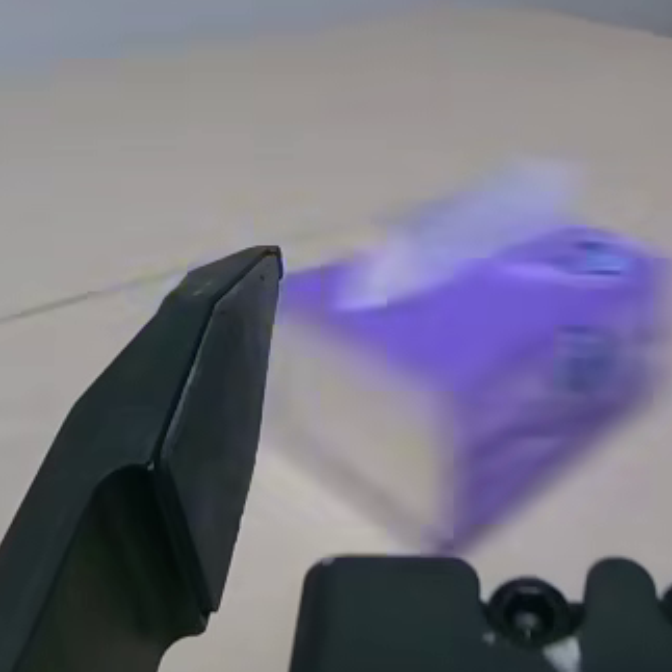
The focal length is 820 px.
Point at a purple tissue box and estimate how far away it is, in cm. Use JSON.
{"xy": [442, 400], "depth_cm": 22.4}
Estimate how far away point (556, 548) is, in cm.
24.6
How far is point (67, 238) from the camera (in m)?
0.470
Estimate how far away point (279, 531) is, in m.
0.256
